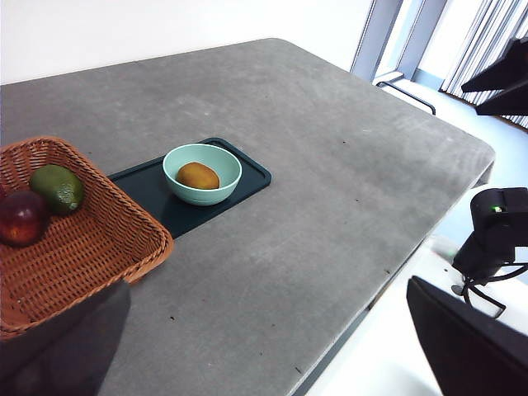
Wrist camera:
the wicker basket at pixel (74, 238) along-axis offset from the jaw tips - 335 millimeters
the wicker basket left/right of gripper - Left
